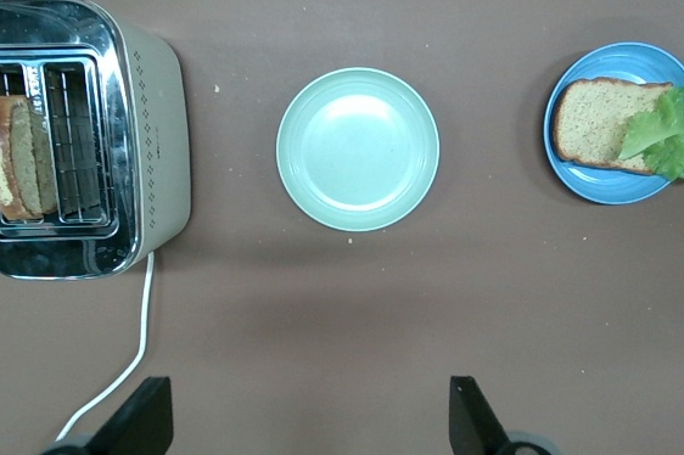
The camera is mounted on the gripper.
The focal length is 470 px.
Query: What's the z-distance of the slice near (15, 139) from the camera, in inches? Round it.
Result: roughly 15 in
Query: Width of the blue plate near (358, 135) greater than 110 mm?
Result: yes
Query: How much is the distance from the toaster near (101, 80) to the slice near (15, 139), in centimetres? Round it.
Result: roughly 8 cm
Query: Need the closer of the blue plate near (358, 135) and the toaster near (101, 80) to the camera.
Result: the toaster
